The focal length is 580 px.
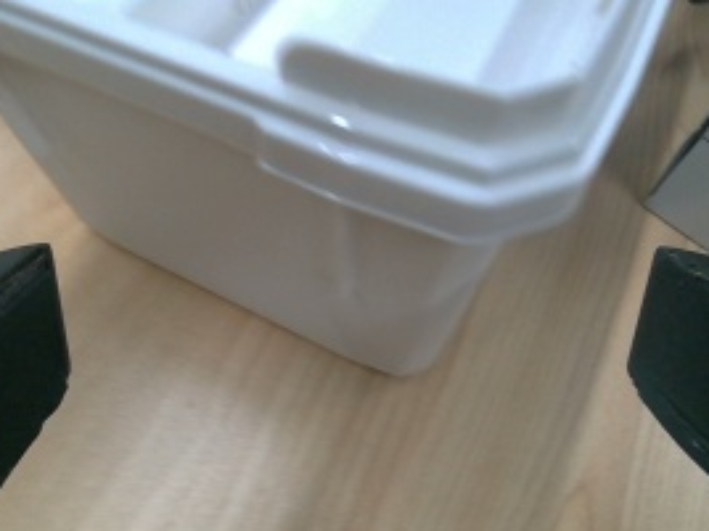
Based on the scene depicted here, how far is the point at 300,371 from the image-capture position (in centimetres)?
21.0

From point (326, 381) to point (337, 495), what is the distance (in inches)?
1.54

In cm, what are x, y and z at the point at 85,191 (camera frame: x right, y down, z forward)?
(-9.2, -2.5, 19.1)

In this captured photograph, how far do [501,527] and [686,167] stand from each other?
0.147 meters

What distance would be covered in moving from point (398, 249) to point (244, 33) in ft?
0.683

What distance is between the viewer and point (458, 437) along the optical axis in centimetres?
20.1

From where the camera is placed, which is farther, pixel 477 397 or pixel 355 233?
pixel 477 397

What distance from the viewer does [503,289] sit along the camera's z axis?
229 mm

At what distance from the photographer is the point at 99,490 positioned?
0.186 metres

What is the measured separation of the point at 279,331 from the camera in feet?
0.710

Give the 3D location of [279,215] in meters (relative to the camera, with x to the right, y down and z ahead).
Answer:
(-0.019, -0.012, 0.142)

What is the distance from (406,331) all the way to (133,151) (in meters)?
0.091

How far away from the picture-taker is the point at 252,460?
194 mm

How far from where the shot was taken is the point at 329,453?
196mm

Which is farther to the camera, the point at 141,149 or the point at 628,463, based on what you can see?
the point at 628,463

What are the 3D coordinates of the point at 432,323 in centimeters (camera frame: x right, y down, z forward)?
(2.2, 1.6, 16.3)

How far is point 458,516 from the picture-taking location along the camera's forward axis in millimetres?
189

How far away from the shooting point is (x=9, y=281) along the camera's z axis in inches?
2.74

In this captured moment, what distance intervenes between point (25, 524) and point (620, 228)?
0.817 ft

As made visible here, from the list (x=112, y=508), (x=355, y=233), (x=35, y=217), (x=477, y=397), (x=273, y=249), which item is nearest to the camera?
(x=355, y=233)

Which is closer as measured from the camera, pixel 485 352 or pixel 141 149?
pixel 141 149

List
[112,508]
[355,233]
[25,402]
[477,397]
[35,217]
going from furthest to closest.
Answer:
[35,217]
[477,397]
[112,508]
[355,233]
[25,402]
